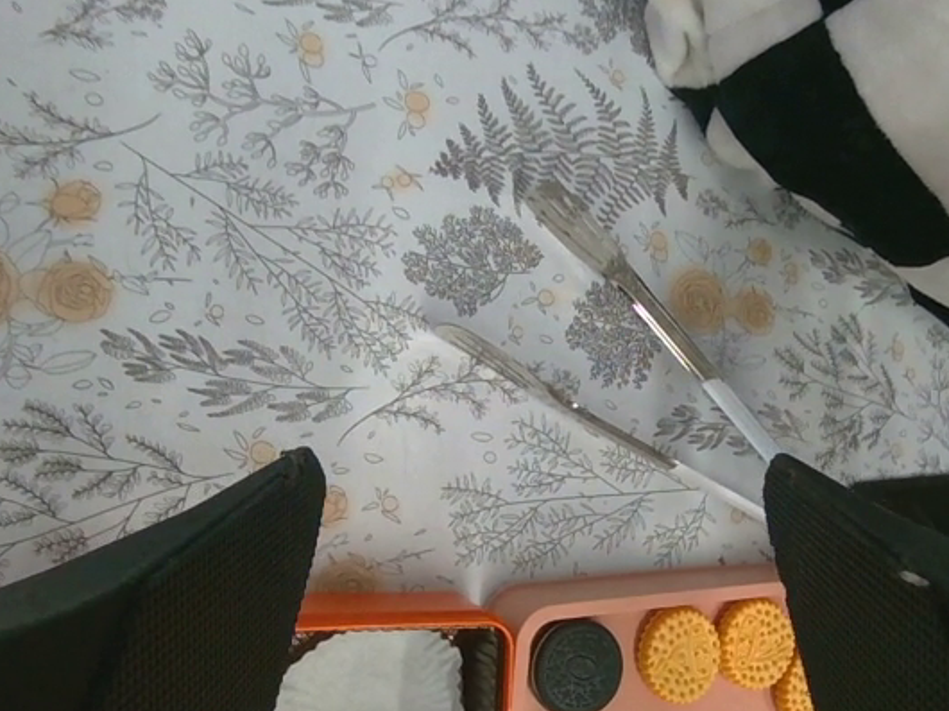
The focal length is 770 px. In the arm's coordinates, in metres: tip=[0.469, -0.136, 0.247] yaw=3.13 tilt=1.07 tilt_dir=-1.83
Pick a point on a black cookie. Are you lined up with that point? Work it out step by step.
Black cookie: at (577, 652)
Going straight down, the gripper lands at: (343, 471)
Gap right in the image ≈ 0.107 m
Gap up in the image ≈ -0.086 m
Image right, in the arm's axes = (cos(yaw), sin(yaw)) = (cos(3.13), sin(3.13)) = (-1.000, 0.012)
Image up, in the arm's axes = (-sin(yaw), cos(yaw)) = (-0.012, -1.000)
Move = gap right * image right + gap up * image up = 0.107 * (-1.000, 0.012) + (-0.086) * (-0.012, -1.000) = (-0.106, 0.087) m
New position = tip + move = (0.469, -0.136) + (-0.106, 0.087) = (0.363, -0.049) m
Distance to move = sqrt((-0.106)^2 + 0.087^2) = 0.137 m
Lined up (within 0.02 m)? 0.137 >= 0.02, so no
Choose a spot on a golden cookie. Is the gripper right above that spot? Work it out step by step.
Golden cookie: at (677, 640)
Going straight down, the gripper lands at: (343, 471)
Gap right in the image ≈ 0.165 m
Gap up in the image ≈ -0.085 m
Image right, in the arm's axes = (cos(yaw), sin(yaw)) = (cos(3.13), sin(3.13)) = (-1.000, 0.012)
Image up, in the arm's axes = (-sin(yaw), cos(yaw)) = (-0.012, -1.000)
Move = gap right * image right + gap up * image up = 0.165 * (-1.000, 0.012) + (-0.085) * (-0.012, -1.000) = (-0.164, 0.087) m
New position = tip + move = (0.469, -0.136) + (-0.164, 0.087) = (0.305, -0.049) m
Distance to move = sqrt((-0.164)^2 + 0.087^2) = 0.186 m
Lined up (within 0.02 m)? 0.186 >= 0.02, so no
